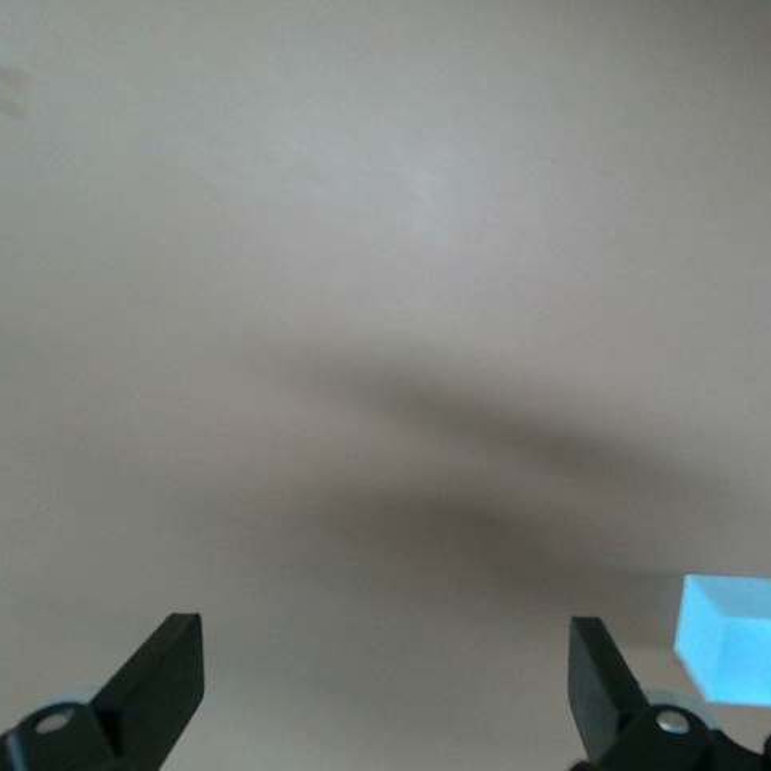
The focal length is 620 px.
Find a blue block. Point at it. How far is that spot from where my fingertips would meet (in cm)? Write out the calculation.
Where the fingertips would meet: at (388, 627), depth ~ 16.4 cm
Blue block: at (746, 638), depth ~ 38.2 cm
Forward = object depth - fingertip depth = 38.2 - 16.4 = 21.8 cm
Right of the fingertips ~ 20.8 cm
Down from the fingertips ~ 9.0 cm
Total distance = sqrt(forward**2 + right**2 + down**2) = sqrt(21.8**2 + 20.8**2 + 9.0**2) = 31.4 cm
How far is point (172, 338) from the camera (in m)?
0.420
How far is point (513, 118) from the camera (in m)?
0.384
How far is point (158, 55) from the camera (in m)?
0.385
